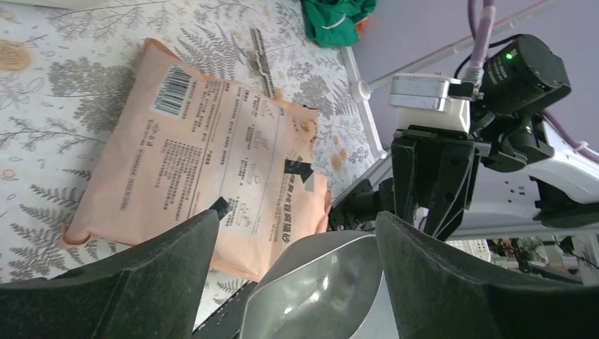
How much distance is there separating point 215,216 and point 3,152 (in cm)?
26.3

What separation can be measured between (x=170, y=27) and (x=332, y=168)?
39.5cm

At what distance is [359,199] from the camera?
653 mm

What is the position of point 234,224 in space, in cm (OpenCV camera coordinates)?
(-7.1, 5.6, 32.7)

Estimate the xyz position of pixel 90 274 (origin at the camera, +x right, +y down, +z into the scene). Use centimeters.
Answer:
(-4.8, 2.3, 6.8)

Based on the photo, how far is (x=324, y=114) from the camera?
2.231 ft

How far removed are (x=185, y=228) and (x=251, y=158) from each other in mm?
242

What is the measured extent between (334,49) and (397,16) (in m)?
0.18

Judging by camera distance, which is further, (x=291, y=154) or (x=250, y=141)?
(x=291, y=154)

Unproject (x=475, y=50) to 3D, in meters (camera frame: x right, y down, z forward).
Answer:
(0.126, -0.088, 0.216)

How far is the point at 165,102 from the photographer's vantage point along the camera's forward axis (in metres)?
0.32

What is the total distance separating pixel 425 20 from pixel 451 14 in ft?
0.19

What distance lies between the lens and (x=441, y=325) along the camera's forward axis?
0.261 ft

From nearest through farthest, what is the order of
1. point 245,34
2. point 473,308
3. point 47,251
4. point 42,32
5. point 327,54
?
point 473,308
point 47,251
point 42,32
point 245,34
point 327,54

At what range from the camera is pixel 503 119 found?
312mm

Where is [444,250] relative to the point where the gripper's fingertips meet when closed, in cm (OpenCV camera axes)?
(4.5, 0.4, -5.9)

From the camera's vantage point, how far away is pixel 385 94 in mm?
862

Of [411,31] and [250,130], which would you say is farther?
[411,31]

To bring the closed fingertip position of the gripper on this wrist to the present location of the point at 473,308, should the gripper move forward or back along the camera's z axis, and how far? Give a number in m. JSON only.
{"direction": "back", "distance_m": 0.085}

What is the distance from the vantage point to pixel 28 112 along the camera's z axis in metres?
0.29

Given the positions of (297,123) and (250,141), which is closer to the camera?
(250,141)

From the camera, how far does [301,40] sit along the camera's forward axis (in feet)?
2.21

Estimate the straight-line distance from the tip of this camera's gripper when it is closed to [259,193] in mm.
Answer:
202

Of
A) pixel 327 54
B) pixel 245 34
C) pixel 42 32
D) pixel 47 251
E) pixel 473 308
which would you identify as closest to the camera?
pixel 473 308

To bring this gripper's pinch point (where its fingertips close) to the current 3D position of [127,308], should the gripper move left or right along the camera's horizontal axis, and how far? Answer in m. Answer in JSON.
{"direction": "left", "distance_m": 0.039}

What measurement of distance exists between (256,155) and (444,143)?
0.20 metres

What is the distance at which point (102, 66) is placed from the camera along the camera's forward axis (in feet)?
1.15
